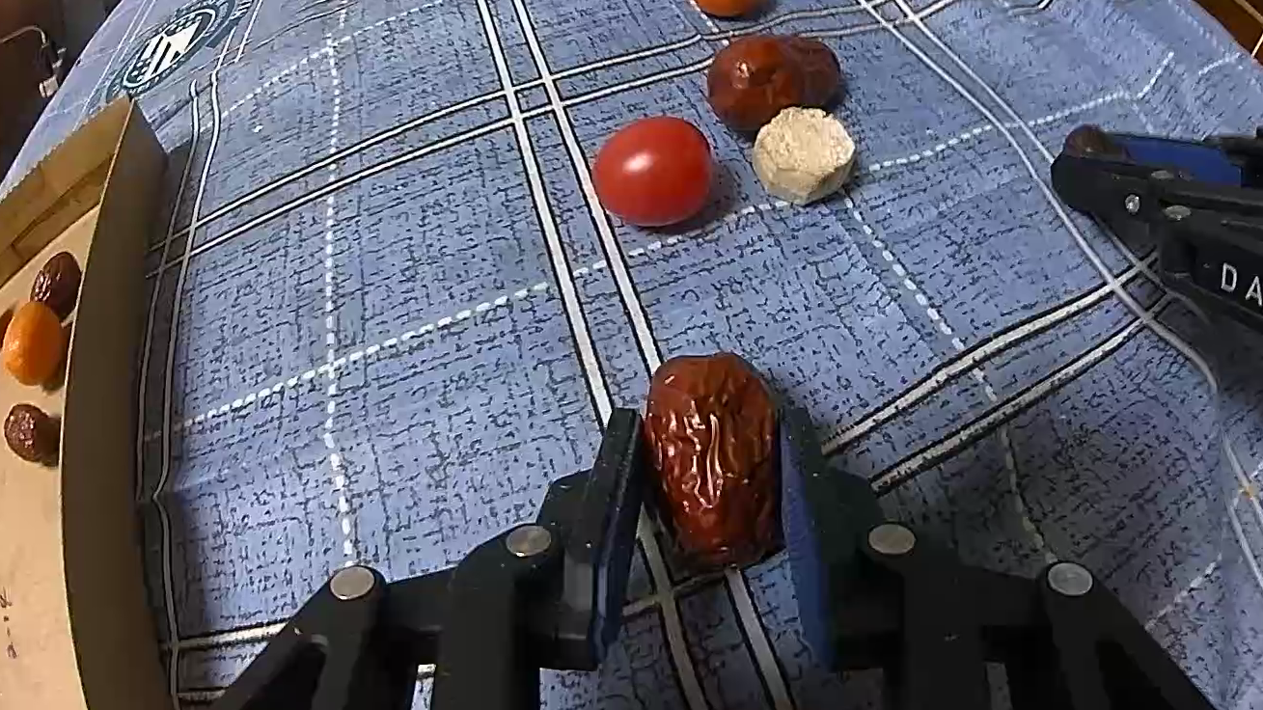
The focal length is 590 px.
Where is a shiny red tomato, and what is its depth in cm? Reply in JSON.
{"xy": [651, 173], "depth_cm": 14.9}
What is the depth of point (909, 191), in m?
0.175
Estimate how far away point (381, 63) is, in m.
0.213
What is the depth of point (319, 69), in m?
0.214
